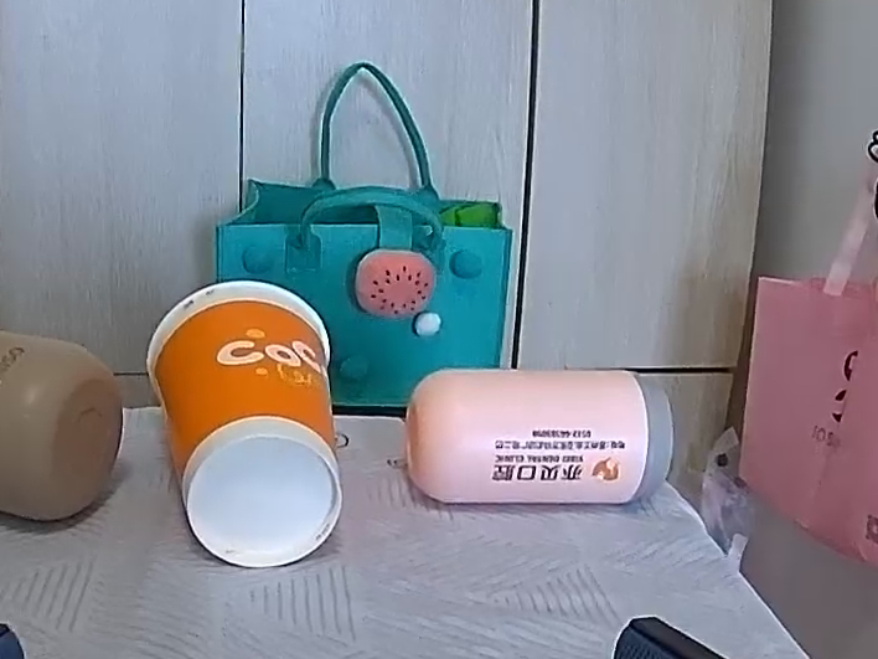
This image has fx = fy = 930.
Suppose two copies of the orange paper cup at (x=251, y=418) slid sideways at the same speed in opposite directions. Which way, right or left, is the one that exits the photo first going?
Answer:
left
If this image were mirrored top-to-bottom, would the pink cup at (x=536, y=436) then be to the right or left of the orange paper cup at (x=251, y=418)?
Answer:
right
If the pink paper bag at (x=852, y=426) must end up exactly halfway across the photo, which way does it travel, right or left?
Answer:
left
